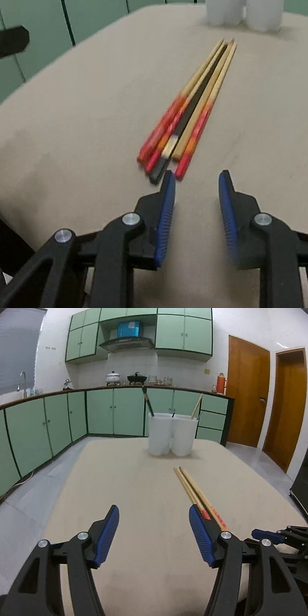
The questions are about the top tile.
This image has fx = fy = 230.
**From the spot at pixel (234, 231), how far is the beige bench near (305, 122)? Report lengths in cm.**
14.7 centimeters

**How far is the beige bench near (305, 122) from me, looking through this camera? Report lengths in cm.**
16.5 centimeters

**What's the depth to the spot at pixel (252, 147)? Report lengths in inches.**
6.3 inches

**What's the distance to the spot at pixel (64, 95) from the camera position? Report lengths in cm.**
26.5 centimeters

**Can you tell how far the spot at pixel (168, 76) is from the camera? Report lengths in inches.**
9.8 inches

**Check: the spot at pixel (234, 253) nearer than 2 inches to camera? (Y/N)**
N

